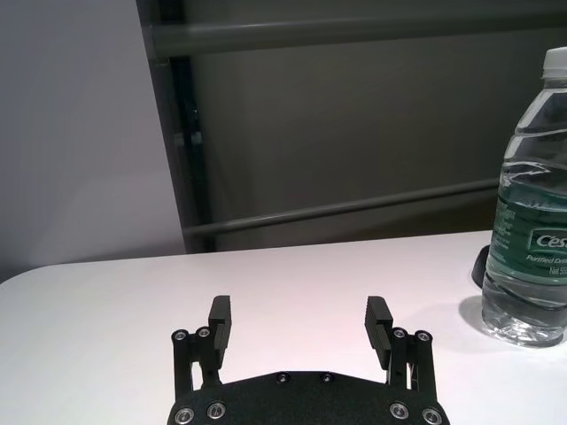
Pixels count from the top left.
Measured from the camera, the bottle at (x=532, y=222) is 25.4 centimeters away.
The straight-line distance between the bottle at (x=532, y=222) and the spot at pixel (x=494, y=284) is 6.6 centimeters.
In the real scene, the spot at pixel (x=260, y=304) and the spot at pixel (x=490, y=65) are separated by 88.2 centimeters, point to point.
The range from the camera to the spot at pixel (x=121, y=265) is 55.8 centimeters.
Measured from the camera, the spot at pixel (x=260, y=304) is 41.2 centimeters away.
